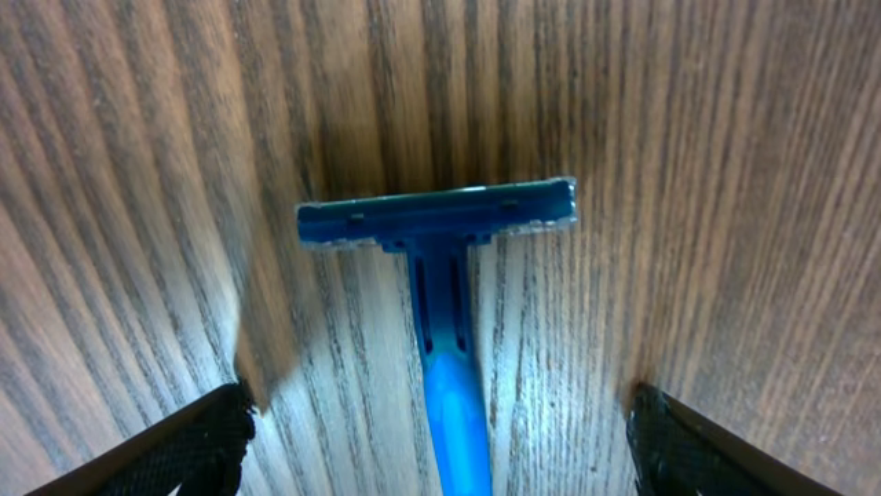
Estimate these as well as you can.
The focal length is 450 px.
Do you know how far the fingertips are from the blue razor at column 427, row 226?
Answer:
My estimate: 48 millimeters.
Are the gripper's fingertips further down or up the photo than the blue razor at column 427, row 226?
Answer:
In the photo, the gripper's fingertips appear further down.
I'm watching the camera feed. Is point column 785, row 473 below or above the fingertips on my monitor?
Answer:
Point column 785, row 473 appears below the fingertips in the image.
